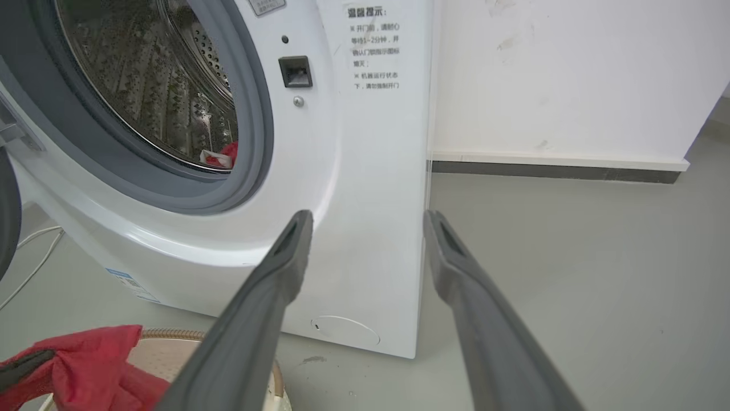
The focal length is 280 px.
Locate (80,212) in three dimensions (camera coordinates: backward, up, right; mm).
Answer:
(-403, -16, -422)

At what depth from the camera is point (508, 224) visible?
71.1cm

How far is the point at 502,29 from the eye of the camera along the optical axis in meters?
0.64

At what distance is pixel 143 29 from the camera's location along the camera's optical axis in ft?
1.80

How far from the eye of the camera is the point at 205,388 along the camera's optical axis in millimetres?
54

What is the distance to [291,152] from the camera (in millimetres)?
263

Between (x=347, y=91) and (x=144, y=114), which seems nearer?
(x=347, y=91)

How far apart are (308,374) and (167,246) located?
12.61 inches

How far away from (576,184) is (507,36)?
0.46 m

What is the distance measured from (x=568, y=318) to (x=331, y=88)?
0.60 metres

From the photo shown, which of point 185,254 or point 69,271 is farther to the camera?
point 69,271

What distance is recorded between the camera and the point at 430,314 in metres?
0.55

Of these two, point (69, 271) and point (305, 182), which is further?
point (69, 271)

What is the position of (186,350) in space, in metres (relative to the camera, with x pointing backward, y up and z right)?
(-0.422, -0.230, -0.272)

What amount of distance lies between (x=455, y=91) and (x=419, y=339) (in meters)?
0.62

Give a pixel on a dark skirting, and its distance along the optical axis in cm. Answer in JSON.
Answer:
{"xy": [553, 170], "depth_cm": 80.5}

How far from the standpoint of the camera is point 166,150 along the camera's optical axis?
437 mm

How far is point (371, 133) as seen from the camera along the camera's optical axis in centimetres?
20.8
